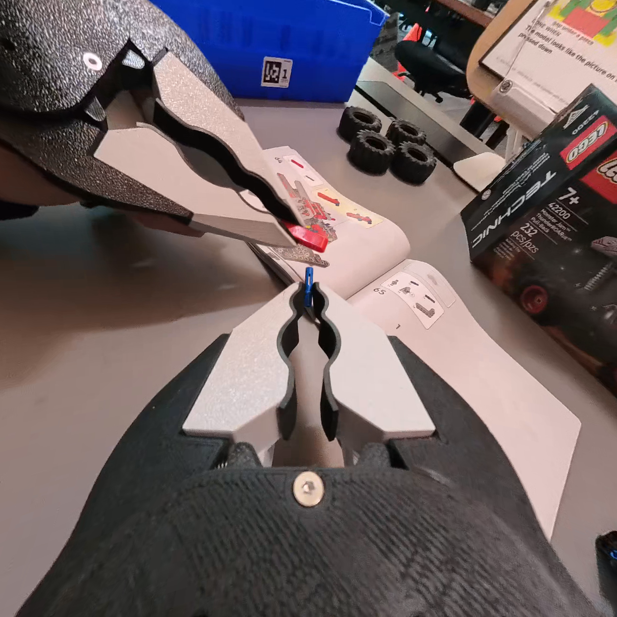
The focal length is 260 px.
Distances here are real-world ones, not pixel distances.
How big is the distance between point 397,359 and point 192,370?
6.5 centimetres

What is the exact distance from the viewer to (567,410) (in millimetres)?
212

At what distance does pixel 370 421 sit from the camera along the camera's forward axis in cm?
6.6

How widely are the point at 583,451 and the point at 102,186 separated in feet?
1.130

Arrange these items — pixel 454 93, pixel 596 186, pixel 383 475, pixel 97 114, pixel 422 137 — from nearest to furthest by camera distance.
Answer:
pixel 383 475 < pixel 97 114 < pixel 596 186 < pixel 422 137 < pixel 454 93

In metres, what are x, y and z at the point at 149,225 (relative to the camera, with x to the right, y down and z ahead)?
(-0.085, -0.044, 0.139)

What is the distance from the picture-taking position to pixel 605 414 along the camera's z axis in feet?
0.727

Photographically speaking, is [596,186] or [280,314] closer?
[280,314]

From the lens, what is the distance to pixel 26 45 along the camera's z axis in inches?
3.56

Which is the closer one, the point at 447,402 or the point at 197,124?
the point at 447,402

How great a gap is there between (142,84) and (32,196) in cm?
7.6

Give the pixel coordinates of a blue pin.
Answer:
(308,286)

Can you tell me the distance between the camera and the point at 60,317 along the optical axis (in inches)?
5.92

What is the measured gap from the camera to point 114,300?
16.3 cm

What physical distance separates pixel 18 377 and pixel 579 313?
0.401m

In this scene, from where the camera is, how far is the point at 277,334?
0.309 feet

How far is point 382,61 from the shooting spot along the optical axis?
6.922ft

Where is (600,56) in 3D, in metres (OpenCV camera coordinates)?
(0.283, -0.244, 0.251)
